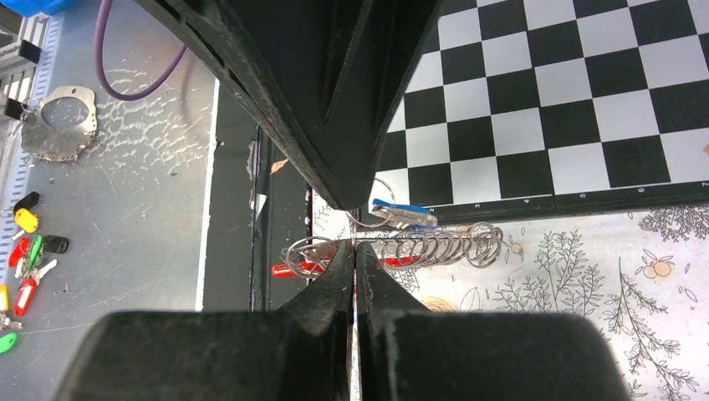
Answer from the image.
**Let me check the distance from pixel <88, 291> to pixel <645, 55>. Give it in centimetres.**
60.3

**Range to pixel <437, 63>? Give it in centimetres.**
32.1

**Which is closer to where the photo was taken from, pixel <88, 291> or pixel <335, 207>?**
pixel <335, 207>

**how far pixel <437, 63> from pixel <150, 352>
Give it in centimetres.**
33.3

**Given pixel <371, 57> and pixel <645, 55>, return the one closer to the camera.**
pixel <371, 57>

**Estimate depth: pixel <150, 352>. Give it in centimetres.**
3.1

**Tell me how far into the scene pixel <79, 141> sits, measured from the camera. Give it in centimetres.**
50.2

